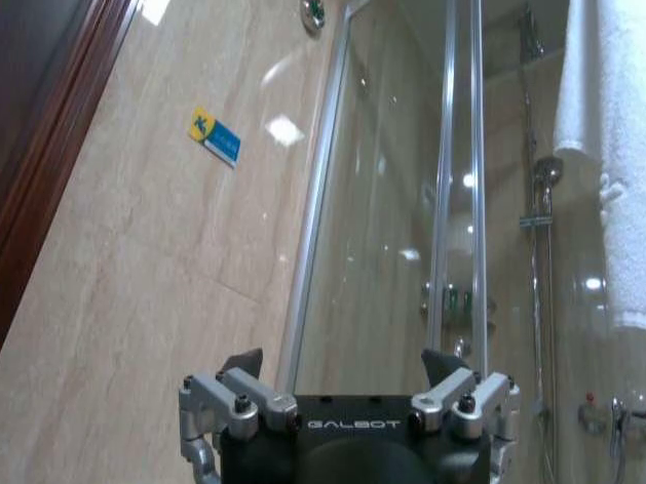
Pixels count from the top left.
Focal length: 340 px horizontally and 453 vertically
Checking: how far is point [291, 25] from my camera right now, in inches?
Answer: Looks like 38.4 inches.
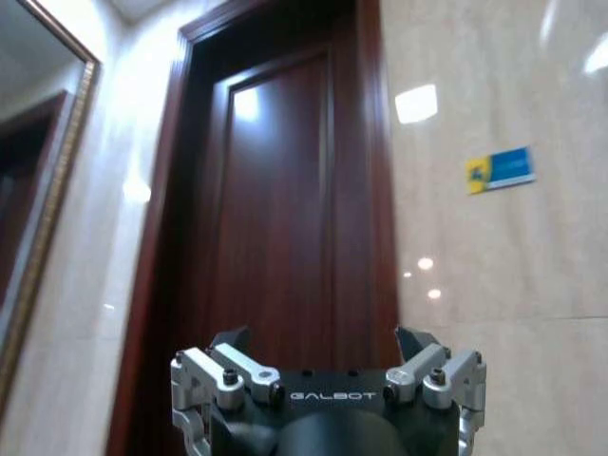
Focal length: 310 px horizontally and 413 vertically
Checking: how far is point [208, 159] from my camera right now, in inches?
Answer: Looks like 44.5 inches.
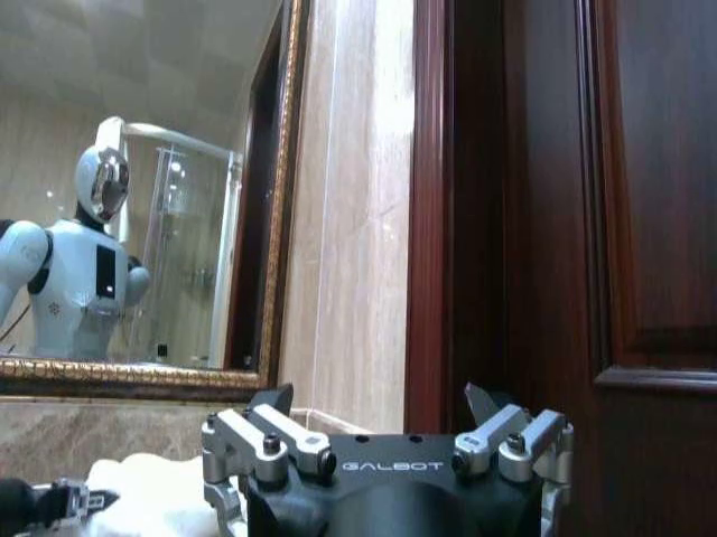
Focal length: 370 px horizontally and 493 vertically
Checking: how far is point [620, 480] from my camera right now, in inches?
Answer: Looks like 14.0 inches.
